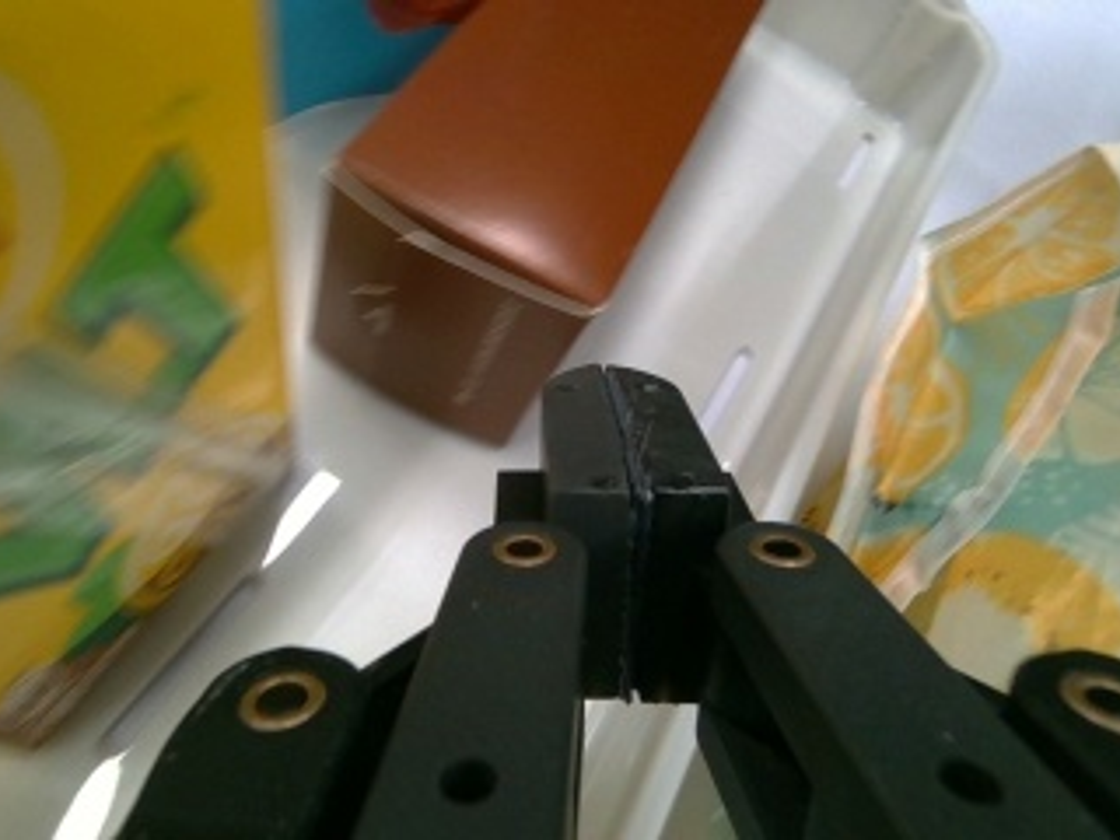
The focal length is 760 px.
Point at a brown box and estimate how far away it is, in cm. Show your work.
Pixel: (505, 173)
Edge pixels: (389, 101), (640, 233)
Span in the image = sqrt((640 - 389)**2 + (233 - 101)**2) = 284 px
True span ~ 4.6 cm
Depth = focal length * true span / span in the image = 760 * 4.6 / 284 = 12.3 cm
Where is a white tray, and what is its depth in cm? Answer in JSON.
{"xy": [747, 302], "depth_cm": 20.2}
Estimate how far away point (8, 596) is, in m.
0.082
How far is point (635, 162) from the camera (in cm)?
13.3
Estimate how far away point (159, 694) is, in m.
0.125
